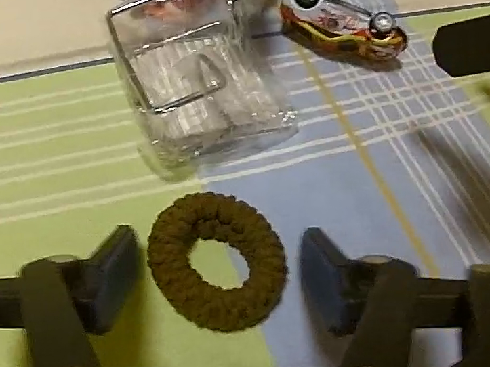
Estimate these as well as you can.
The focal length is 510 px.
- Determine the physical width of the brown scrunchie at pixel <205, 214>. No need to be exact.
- about 4 cm
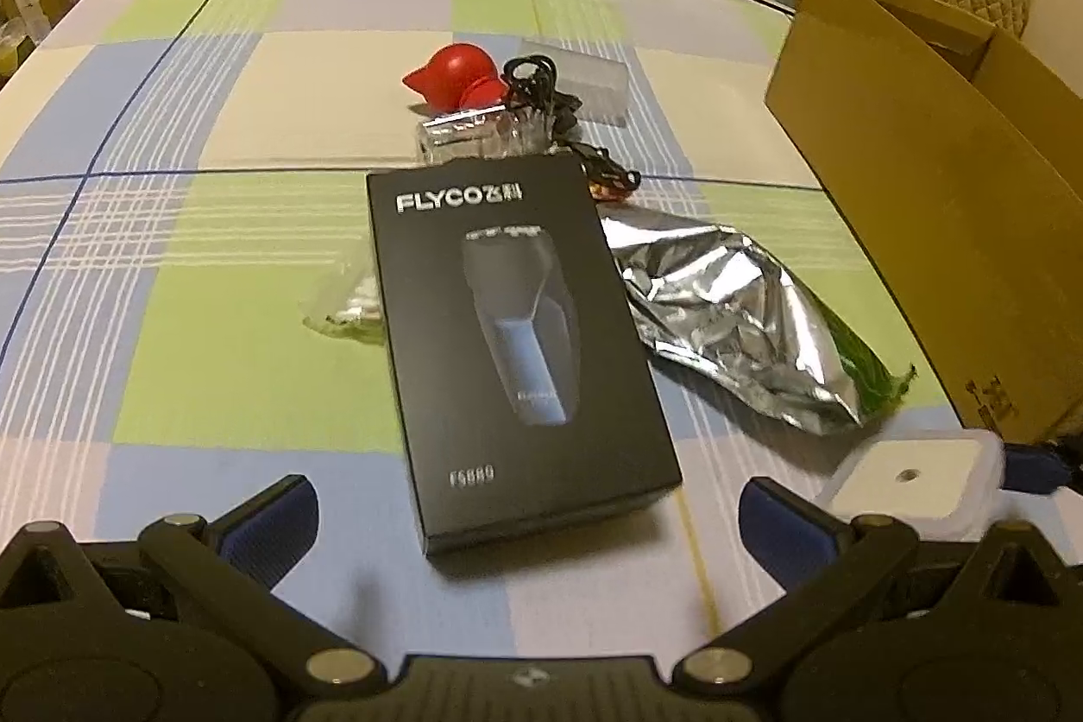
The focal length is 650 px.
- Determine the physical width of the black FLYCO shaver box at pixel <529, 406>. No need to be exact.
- about 8 cm
